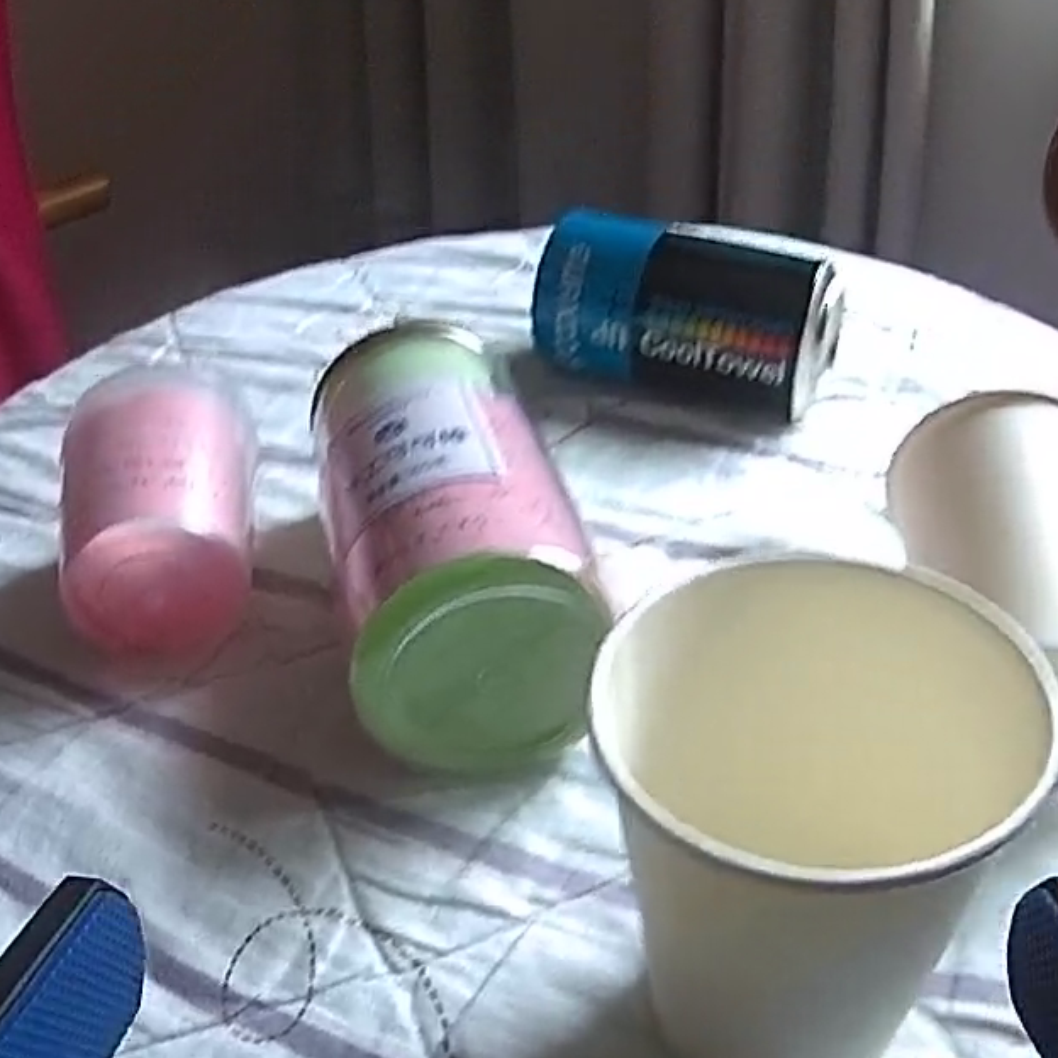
Keeping the pink jar located at (156,529) where it is, which way must the green lid located at (462,572) be moved to reach it, right or left? -> left
The white paper cup located at (823,835) is fixed. To meet it, should the blue-black CoolTowel can located at (687,321) go farther from the camera or closer to the camera? Reply with one of those two words. -> closer
In the wrist camera image, does the white paper cup located at (823,835) need to be moved right or left to be at the pink jar located at (156,529)? -> left
For a robot that picked up the blue-black CoolTowel can located at (687,321), which way would it carry it to reach the pink jar located at (156,529), left or right in the frame? -> left
Would the blue-black CoolTowel can located at (687,321) be narrow enough for fingers opened to 170 mm? Answer yes or no. -> yes
